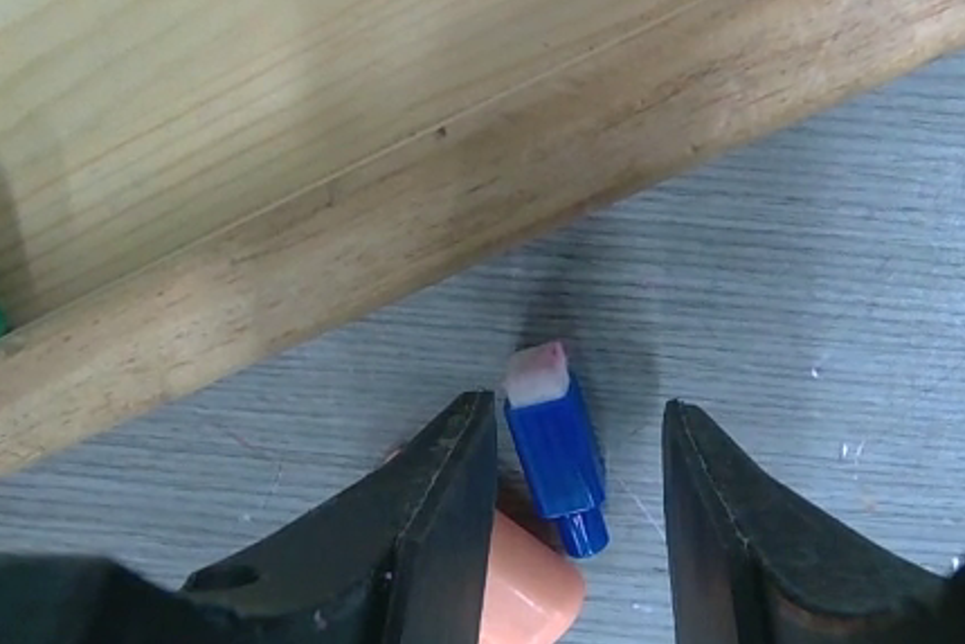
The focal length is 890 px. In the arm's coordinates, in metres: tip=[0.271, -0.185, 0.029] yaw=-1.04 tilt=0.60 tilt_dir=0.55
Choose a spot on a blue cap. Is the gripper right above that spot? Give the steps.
Blue cap: pixel (558, 449)
Going straight down, the gripper lands at: (575, 401)
Error right in the image: about -0.003 m
Error up in the image: about -0.009 m
Image right, in the arm's axes = (cos(yaw), sin(yaw)) = (cos(-1.04), sin(-1.04)) = (0.506, -0.862)
Image up, in the arm's axes = (-sin(yaw), cos(yaw)) = (0.862, 0.506)
Move = error right * image right + error up * image up = -0.003 * (0.506, -0.862) + (-0.009) * (0.862, 0.506) = (-0.009, -0.002) m
New position = tip + move = (0.271, -0.185) + (-0.009, -0.002) = (0.262, -0.187) m
Distance to move = sqrt((-0.009)^2 + (-0.002)^2) = 0.009 m
Lined up (within 0.02 m)? 0.009 < 0.02, so yes
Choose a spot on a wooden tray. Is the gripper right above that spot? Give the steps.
Wooden tray: pixel (768, 66)
Going straight down, the gripper lands at: (575, 401)
Error right in the image: about 0.022 m
Error up in the image: about 0.057 m
Image right, in the arm's axes = (cos(yaw), sin(yaw)) = (cos(-1.04), sin(-1.04)) = (0.506, -0.862)
Image up, in the arm's axes = (-sin(yaw), cos(yaw)) = (0.862, 0.506)
Move = error right * image right + error up * image up = 0.022 * (0.506, -0.862) + 0.057 * (0.862, 0.506) = (0.060, 0.010) m
New position = tip + move = (0.271, -0.185) + (0.060, 0.010) = (0.331, -0.175) m
Distance to move = sqrt(0.060^2 + 0.010^2) = 0.061 m
Lined up (within 0.02 m)? 0.061 >= 0.02, so no
